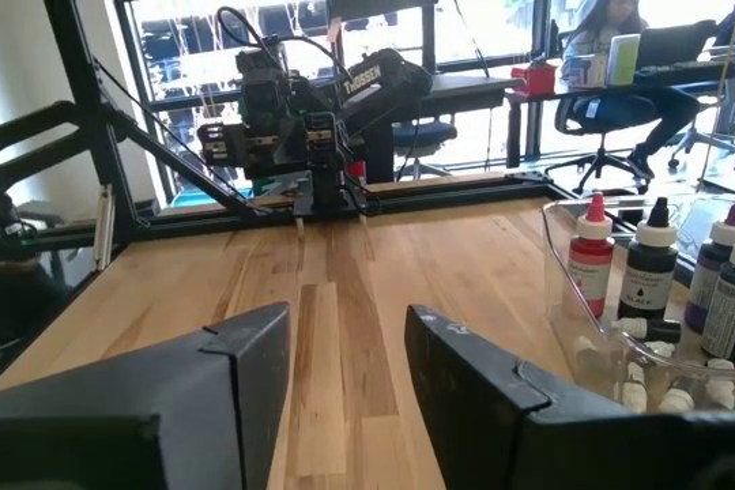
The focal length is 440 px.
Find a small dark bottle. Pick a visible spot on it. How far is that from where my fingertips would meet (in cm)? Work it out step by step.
Where the fingertips would meet: pixel (355, 321), depth ≈ 10.9 cm
Small dark bottle: pixel (652, 253), depth ≈ 36.3 cm
Ahead = object depth − fingertip depth = 36.3 − 10.9 = 25.4 cm
Right of the fingertips ≈ 27.3 cm
Down from the fingertips ≈ -1.2 cm
Total distance = √(ahead² + right² + down²) = √(25.4² + 27.3² + (-1.2)²) = 37.3 cm
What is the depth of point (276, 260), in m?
0.637
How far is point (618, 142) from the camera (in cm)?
307.2
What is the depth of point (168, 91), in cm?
331.8
